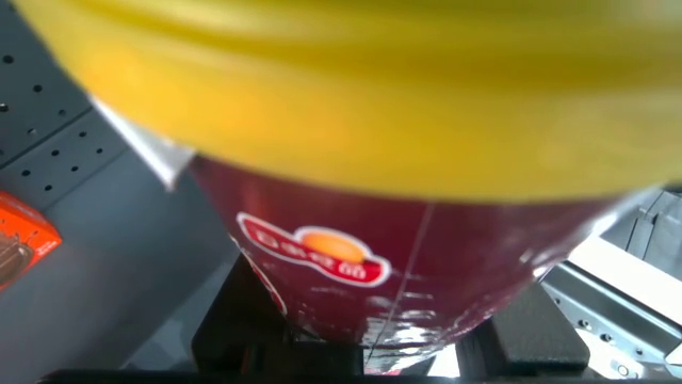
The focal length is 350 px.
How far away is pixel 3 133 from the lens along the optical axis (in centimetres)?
24.2

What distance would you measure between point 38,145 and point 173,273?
0.459ft

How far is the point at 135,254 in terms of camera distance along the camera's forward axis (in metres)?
0.279

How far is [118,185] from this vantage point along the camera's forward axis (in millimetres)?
309

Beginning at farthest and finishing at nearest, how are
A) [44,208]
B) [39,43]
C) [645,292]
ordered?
[645,292] → [44,208] → [39,43]

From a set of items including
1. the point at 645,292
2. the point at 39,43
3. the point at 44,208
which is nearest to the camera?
the point at 39,43

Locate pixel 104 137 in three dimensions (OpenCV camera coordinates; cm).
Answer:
(-20.7, -5.0, 30.1)

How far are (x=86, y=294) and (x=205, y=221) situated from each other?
10.0 centimetres

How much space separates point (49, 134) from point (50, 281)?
0.368 ft

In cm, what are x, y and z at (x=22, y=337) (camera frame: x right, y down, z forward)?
(-22.7, 10.1, 24.5)

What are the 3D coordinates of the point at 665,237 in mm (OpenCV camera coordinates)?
(400, 53, 431)

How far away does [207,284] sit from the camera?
0.889 ft

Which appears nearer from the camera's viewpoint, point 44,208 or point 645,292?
point 44,208

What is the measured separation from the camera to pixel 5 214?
0.232 meters

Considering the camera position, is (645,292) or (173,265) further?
(645,292)

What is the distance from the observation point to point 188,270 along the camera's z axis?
27.5cm

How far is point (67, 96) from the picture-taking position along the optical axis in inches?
10.27

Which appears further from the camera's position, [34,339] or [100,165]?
[100,165]

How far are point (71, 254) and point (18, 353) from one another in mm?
73

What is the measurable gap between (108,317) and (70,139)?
0.475 feet

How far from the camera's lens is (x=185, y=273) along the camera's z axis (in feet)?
0.899

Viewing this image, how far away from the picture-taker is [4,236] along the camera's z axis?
23.9 centimetres

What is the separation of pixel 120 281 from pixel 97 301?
20 mm
